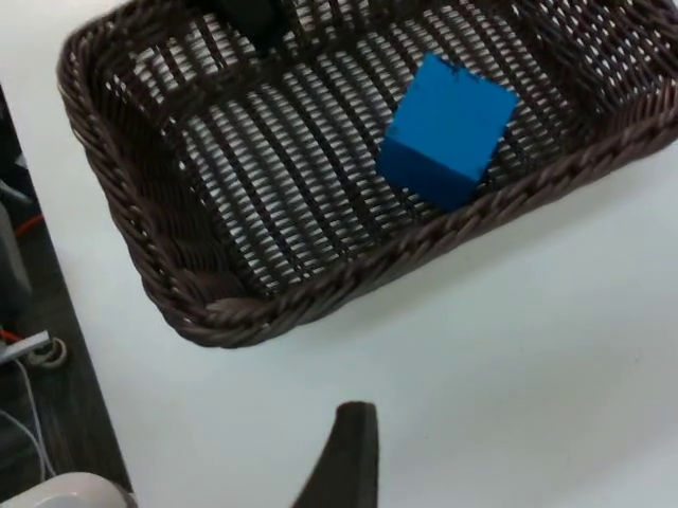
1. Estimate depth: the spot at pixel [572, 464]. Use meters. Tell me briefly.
Roughly 0.425 metres.
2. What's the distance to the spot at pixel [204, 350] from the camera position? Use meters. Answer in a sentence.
It's roughly 0.468 metres from the lens.
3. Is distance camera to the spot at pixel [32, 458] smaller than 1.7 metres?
yes
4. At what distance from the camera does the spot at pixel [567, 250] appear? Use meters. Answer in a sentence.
That's 0.490 metres.
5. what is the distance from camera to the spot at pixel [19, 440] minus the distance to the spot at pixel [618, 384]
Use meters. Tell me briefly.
Roughly 0.766 metres.
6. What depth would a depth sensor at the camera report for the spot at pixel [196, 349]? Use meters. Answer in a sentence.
Its depth is about 0.468 metres.
